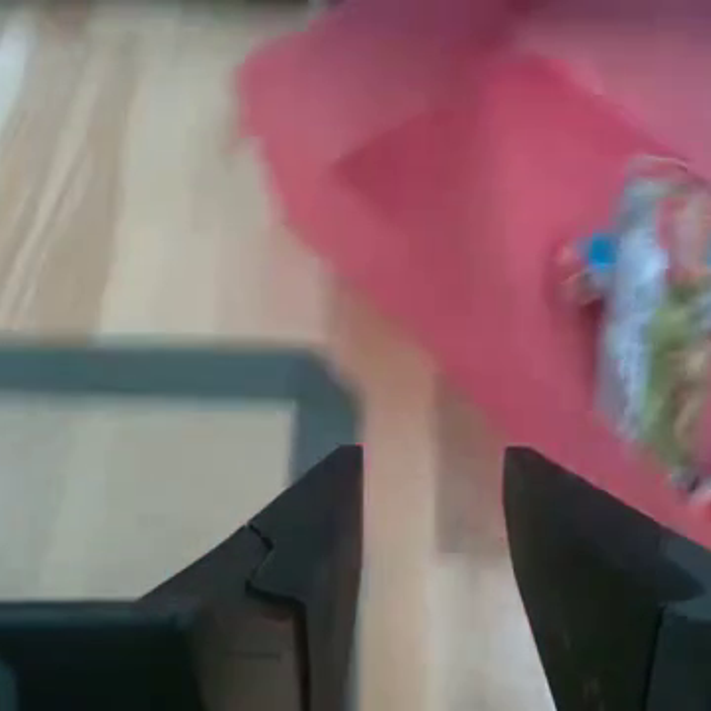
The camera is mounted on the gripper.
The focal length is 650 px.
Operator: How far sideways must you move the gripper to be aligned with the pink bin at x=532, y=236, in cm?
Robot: 6.0 centimetres right
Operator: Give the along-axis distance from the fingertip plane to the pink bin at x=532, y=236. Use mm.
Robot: 192 millimetres
